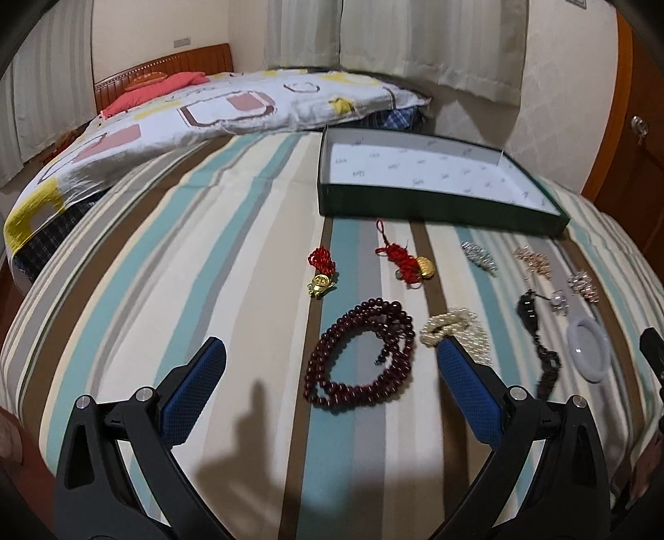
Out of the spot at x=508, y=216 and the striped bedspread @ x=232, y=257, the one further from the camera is the spot at x=508, y=216.
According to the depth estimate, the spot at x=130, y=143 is 37.4 centimetres from the camera.
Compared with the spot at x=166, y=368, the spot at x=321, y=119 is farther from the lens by 50.6 centimetres.
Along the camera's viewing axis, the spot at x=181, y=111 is 49.8 centimetres out.
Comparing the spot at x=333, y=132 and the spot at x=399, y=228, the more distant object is the spot at x=333, y=132.
